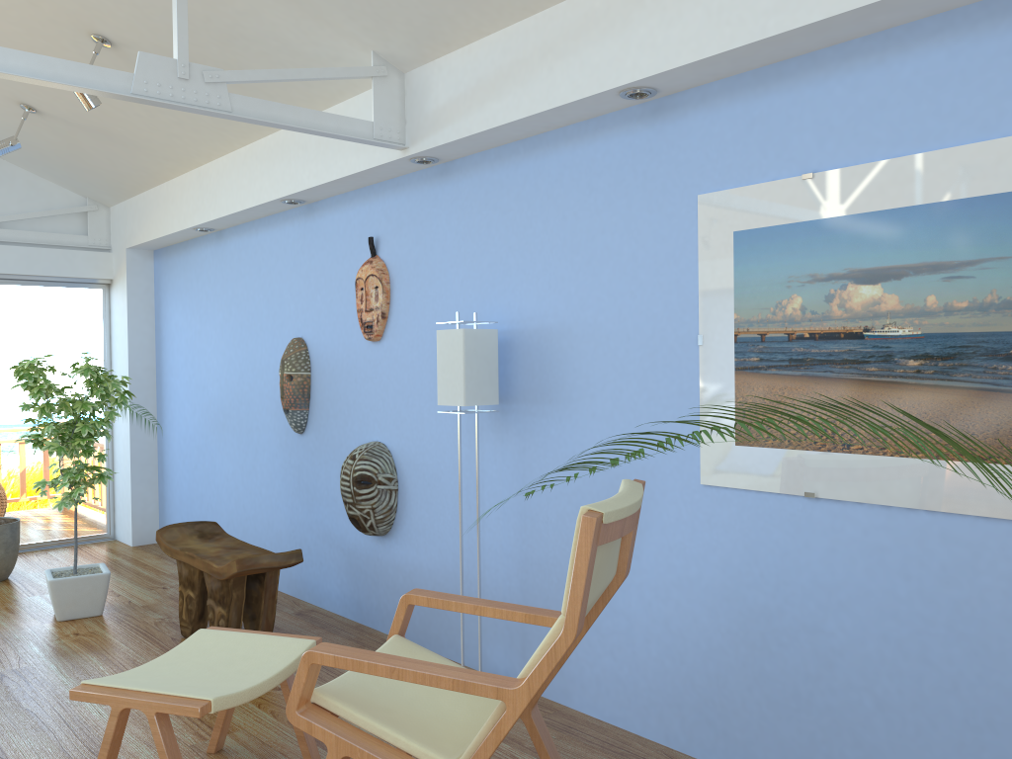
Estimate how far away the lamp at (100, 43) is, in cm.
415.0
